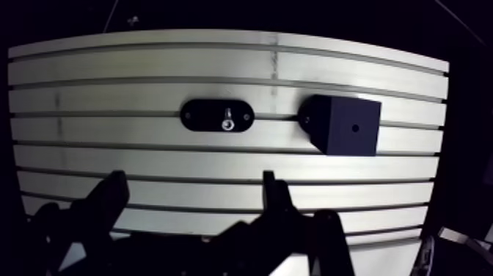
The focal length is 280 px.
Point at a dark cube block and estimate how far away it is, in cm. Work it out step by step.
Location: (340, 119)
Opposite edges: (335, 154), (340, 97)
Size in pixels = sqrt((340 - 335)**2 + (154 - 97)**2) = 57 px
Physical size ~ 7.3 cm
Distance from the camera = focal length * physical size / size in pixels = 280 * 7.3 / 57 = 35.9 cm
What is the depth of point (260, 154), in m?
0.417
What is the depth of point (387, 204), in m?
0.451
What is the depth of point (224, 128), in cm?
38.8
